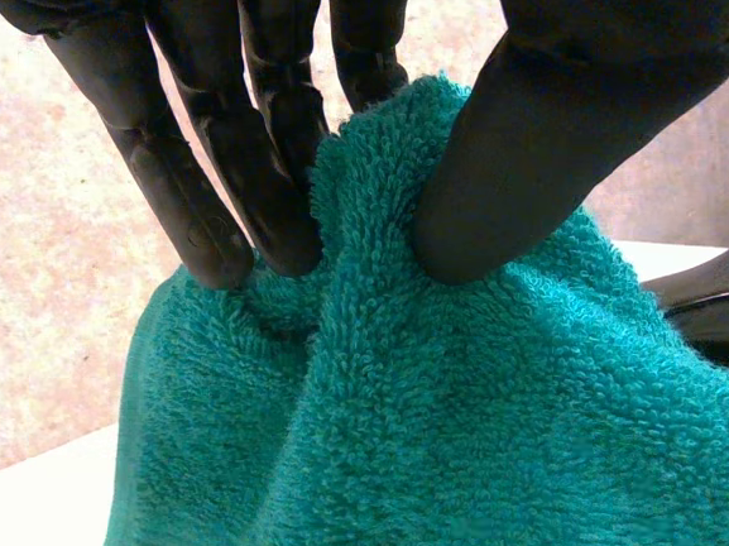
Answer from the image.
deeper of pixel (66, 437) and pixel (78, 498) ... pixel (66, 437)
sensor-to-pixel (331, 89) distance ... 745 millimeters
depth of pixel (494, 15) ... 869 millimeters
